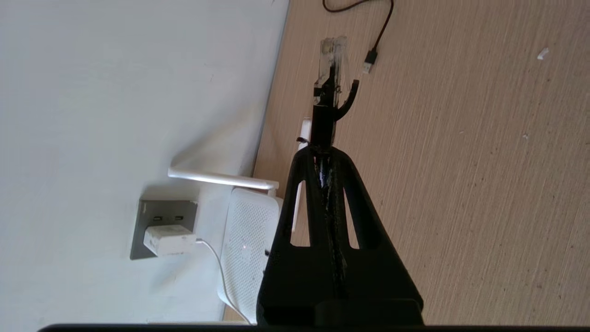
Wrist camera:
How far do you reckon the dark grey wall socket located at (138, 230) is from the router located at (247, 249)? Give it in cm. 16.2 cm
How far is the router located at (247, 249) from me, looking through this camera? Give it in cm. 47.9 cm
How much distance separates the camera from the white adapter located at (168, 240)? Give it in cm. 40.2 cm
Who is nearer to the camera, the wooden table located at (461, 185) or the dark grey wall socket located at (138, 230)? The wooden table
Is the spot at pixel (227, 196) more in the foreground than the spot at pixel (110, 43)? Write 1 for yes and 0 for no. 0
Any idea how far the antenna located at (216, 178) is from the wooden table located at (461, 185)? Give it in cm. 32.0 cm
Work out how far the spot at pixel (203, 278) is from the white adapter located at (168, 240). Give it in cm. 14.8 cm
